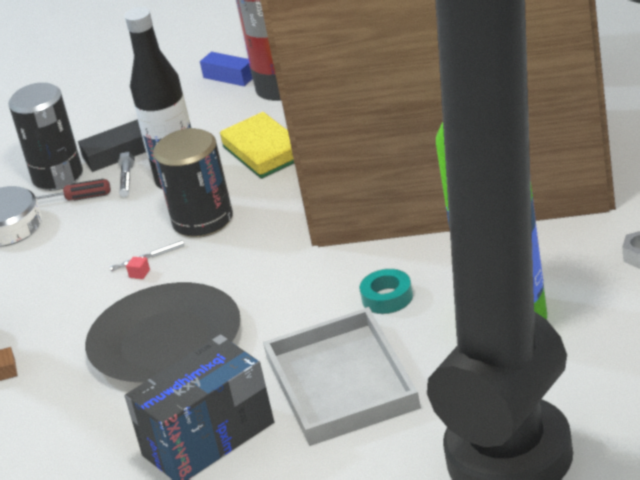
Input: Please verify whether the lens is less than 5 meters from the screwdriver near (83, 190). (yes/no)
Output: Yes
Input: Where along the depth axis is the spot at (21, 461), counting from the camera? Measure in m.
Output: It's roughly 2.0 meters from the lens.
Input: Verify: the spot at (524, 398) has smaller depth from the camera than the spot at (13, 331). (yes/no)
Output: Yes
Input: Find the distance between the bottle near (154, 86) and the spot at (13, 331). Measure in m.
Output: I'd say 0.3 meters.
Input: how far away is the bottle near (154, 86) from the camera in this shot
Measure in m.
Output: It's roughly 2.3 meters from the lens.
